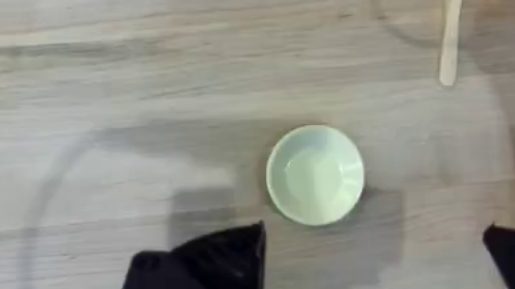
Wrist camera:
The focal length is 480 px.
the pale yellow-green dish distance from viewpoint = 39.3 centimetres
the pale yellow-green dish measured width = 7.9 centimetres
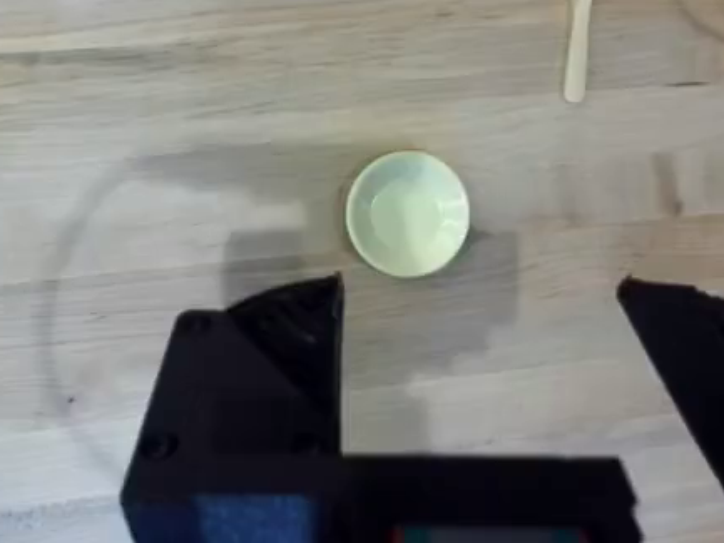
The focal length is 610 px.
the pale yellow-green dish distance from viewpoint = 39.3 centimetres
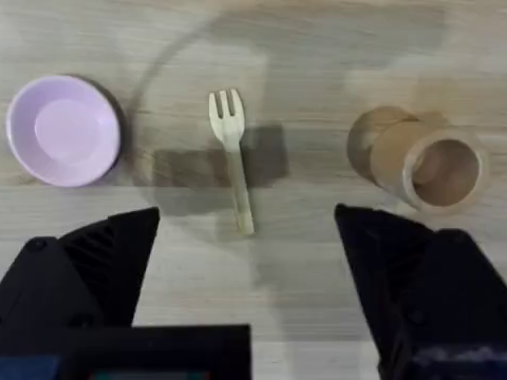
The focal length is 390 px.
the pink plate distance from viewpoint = 27.8 centimetres
